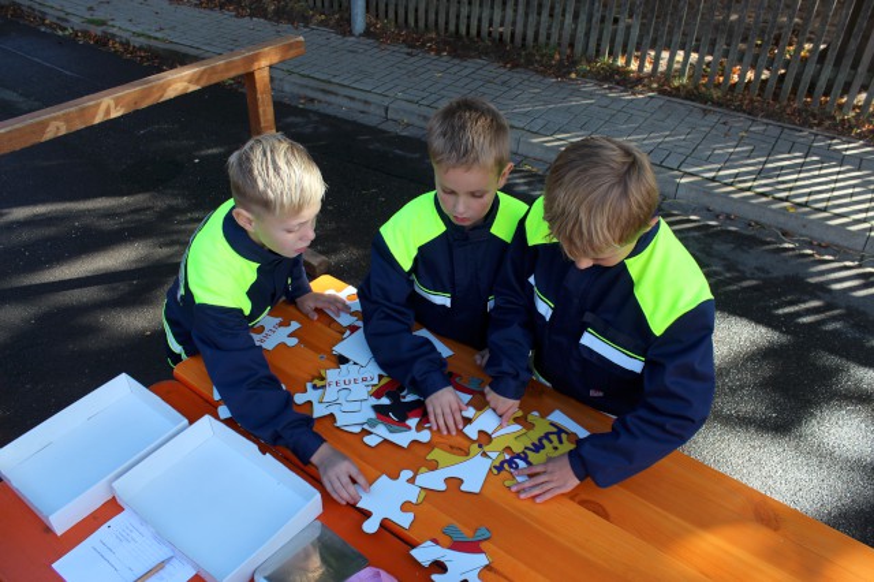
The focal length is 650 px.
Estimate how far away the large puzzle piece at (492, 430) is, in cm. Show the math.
Endpoints: (475, 445), (520, 425)
Real size: about 17.0 cm
Size in the image = sqrt((520 - 475)^2 + (445 - 425)^2) = 49 px
Depth = focal length * real size / size in the image = 650 * 17.0 / 49 = 225.5 cm
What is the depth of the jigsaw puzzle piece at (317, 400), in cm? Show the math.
Endpoints: (306, 383), (335, 413)
Real size: about 15.1 cm
Size in the image = sqrt((335 - 306)^2 + (413 - 383)^2) = 42 px
Depth = focal length * real size / size in the image = 650 * 15.1 / 42 = 233.7 cm
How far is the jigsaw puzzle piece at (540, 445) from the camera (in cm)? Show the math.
Endpoints: (495, 461), (588, 433)
Real size: about 33.2 cm
Size in the image = sqrt((588 - 495)^2 + (461 - 433)^2) = 97 px
Depth = focal length * real size / size in the image = 650 * 33.2 / 97 = 222.5 cm
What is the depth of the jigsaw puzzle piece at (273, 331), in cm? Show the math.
Endpoints: (253, 328), (300, 328)
Real size: about 19.1 cm
Size in the image = 300 - 253 = 47 px
Depth = focal length * real size / size in the image = 650 * 19.1 / 47 = 264.1 cm
